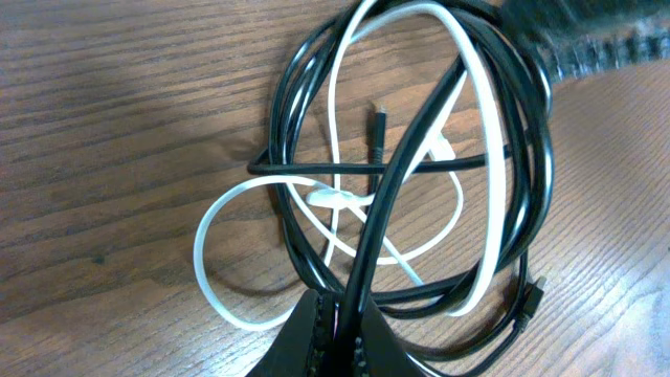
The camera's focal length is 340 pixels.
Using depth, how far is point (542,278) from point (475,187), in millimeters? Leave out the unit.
79
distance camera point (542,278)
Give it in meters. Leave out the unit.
0.233
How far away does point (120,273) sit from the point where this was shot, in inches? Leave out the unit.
5.6
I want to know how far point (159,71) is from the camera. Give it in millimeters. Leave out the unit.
168
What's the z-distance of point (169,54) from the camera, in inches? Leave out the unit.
6.7
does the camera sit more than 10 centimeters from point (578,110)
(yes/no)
yes
